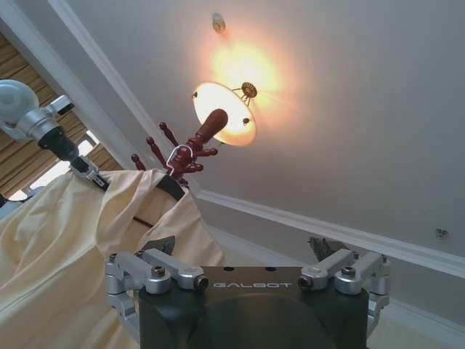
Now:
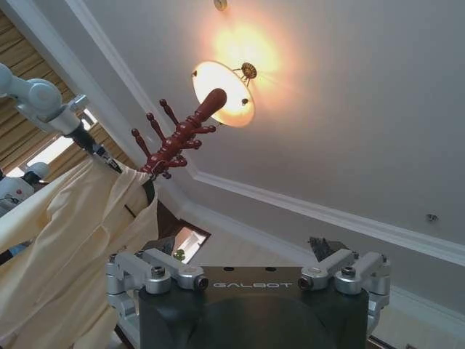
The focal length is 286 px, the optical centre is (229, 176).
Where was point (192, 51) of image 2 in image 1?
[192, 73]
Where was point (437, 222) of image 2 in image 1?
[447, 237]
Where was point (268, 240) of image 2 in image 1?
[273, 258]
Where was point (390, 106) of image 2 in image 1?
[392, 121]
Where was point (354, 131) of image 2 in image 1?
[357, 147]
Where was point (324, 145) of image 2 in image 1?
[327, 161]
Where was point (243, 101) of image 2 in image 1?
[244, 120]
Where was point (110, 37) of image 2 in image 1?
[111, 61]
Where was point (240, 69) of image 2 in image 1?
[240, 89]
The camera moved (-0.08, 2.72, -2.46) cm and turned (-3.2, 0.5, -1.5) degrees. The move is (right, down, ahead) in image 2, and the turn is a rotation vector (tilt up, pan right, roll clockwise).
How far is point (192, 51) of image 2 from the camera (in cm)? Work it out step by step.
Same point in image 1: (192, 73)
Lens distortion: small
Without the rotation = (192, 73) rotated by (3.2, -0.5, 1.5) degrees = (192, 53)
Shift in y = 53 - 51 = 2 px, too small to triangulate
Estimated depth ≈ 250.1 cm
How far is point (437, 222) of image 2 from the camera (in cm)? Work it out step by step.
Same point in image 1: (447, 237)
Lens distortion: small
Without the rotation = (447, 237) rotated by (3.2, -0.5, 1.5) degrees = (439, 226)
Shift in y = 226 - 222 = 4 px, too small to triangulate
Estimated depth ≈ 223.7 cm
